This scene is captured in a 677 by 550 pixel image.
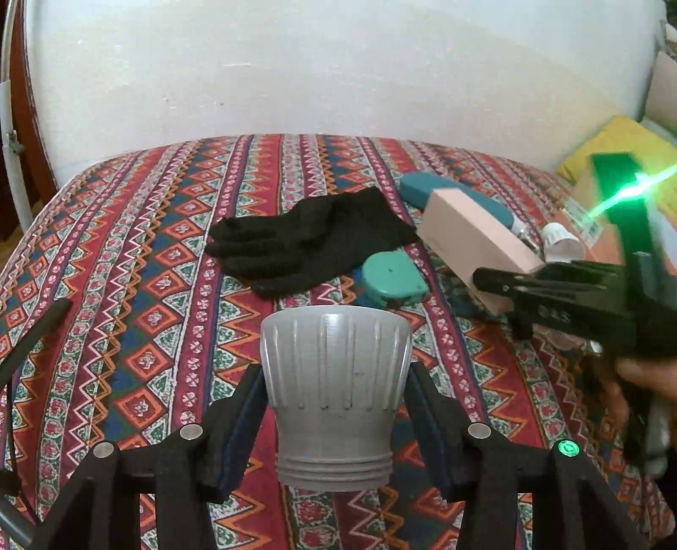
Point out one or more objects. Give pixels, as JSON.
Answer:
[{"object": "small teal tape-measure-like case", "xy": [393, 279]}, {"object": "yellow cloth", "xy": [613, 143]}, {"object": "black glove", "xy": [313, 241]}]

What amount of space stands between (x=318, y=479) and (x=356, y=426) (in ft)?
0.080

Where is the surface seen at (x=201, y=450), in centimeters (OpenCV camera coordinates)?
(-4.1, 5.0, 6.0)

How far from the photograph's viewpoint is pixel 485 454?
54 mm

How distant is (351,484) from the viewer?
7.4 cm

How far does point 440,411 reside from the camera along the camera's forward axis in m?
0.076

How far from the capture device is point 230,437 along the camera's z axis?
6.7 cm

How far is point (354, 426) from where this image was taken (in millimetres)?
83

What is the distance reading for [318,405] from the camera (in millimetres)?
83

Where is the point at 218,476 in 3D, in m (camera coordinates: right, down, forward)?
(-0.033, 0.053, 0.053)

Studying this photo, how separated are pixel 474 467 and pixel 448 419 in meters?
0.020

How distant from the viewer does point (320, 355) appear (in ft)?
0.287

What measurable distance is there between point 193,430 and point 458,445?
81 mm

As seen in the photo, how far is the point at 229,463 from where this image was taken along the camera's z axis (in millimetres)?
60
